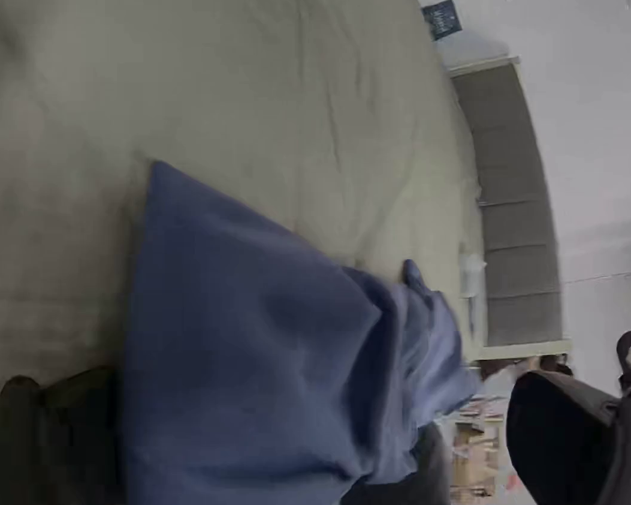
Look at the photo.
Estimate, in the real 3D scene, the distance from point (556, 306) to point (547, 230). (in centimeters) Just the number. 26.4
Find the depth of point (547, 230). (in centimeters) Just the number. 98.5
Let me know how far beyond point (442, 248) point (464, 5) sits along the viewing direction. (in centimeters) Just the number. 37.4
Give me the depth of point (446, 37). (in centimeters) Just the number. 112.9
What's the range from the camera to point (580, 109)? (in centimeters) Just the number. 143.7
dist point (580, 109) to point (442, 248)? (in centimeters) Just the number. 174.8
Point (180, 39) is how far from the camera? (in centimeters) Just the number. 10.9
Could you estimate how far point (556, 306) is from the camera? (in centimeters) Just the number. 94.4
